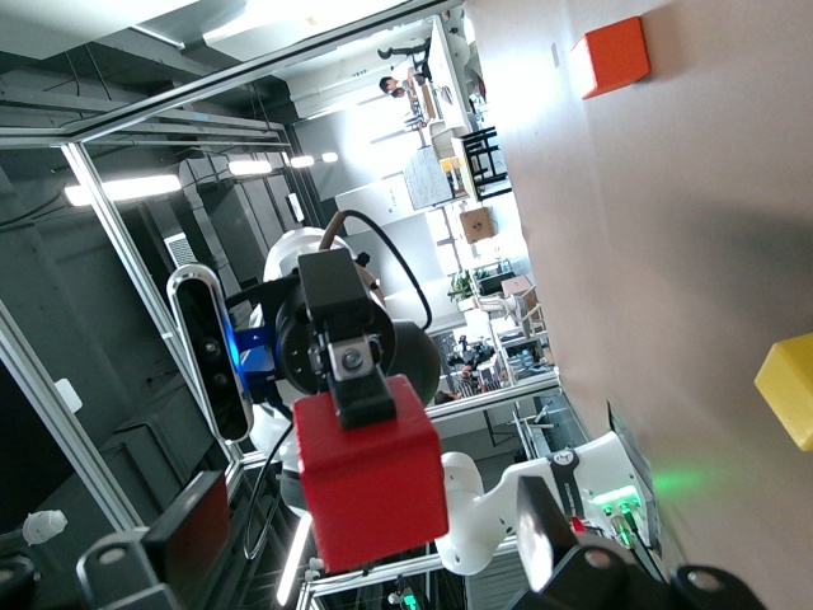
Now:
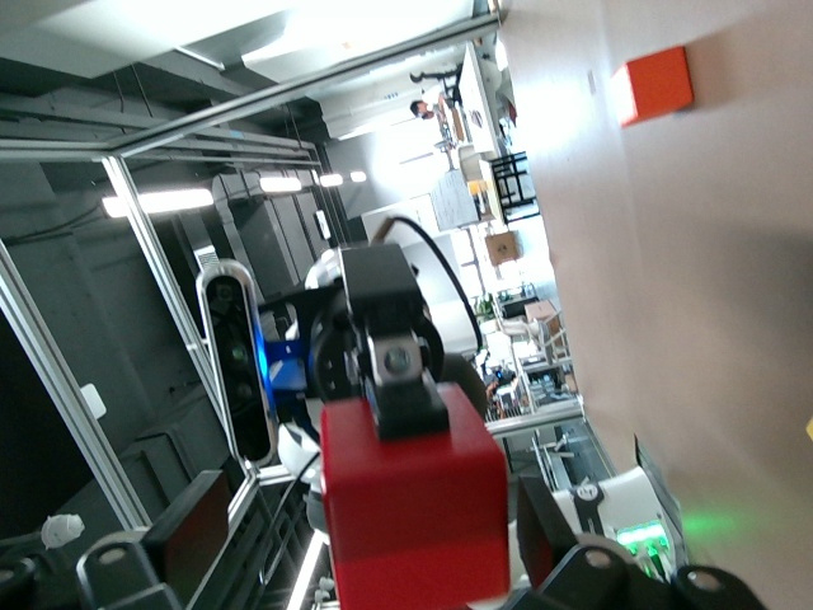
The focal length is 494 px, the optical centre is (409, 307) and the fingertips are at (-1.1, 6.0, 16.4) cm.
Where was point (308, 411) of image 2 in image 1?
[278, 391]
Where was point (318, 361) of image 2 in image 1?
[284, 348]
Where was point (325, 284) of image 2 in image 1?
[287, 275]
